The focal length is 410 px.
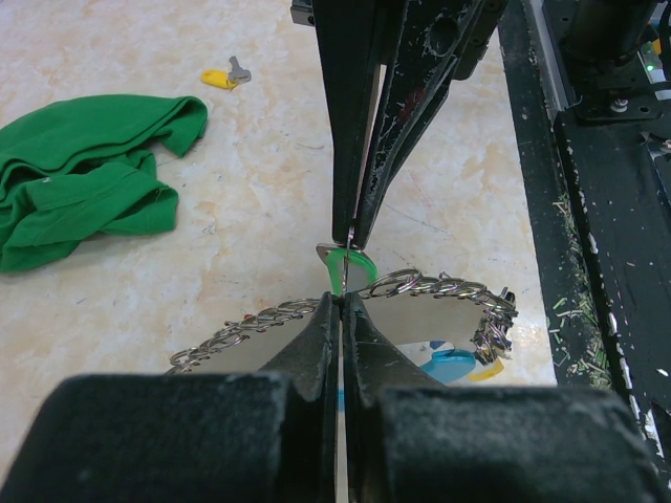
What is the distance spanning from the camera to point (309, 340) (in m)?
0.10

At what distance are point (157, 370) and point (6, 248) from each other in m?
0.16

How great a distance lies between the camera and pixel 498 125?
14.98 inches

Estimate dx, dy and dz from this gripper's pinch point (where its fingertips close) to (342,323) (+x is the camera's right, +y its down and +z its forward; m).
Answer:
(-0.001, 0.002, -0.029)

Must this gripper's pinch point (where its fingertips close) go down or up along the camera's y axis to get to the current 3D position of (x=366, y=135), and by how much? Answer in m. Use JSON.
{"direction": "up", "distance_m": 0.056}

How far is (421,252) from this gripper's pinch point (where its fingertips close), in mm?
186

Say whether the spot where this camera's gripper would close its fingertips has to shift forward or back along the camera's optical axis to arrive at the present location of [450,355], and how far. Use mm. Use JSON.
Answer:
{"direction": "forward", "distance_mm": 50}

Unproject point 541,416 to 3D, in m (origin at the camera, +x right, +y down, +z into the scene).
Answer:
(0.016, 0.013, 0.032)

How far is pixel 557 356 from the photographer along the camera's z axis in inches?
11.31

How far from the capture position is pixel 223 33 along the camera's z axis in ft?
1.66

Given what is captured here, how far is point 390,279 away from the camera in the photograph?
0.494 ft

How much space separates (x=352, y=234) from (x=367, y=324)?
0.155 feet

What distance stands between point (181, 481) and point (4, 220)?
15.78 inches

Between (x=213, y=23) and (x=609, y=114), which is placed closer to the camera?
(x=609, y=114)

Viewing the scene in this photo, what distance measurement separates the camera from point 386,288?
14.9cm

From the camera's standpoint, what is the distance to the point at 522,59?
444 millimetres

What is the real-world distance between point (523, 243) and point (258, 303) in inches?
8.28

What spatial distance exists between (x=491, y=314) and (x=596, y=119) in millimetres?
291

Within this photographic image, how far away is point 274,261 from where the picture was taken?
0.33 metres

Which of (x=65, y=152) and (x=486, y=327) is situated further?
(x=65, y=152)

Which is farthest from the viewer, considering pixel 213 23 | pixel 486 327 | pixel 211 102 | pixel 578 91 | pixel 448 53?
pixel 213 23

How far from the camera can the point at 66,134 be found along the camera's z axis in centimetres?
37.2

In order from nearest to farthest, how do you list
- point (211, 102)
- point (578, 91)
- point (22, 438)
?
1. point (22, 438)
2. point (578, 91)
3. point (211, 102)

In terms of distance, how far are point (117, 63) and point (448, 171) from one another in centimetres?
42.6

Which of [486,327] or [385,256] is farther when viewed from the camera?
[385,256]

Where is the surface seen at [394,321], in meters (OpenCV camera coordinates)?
(0.022, 0.029, 0.170)

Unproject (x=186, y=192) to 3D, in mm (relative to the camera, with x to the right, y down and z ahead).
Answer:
(-144, -56, 380)
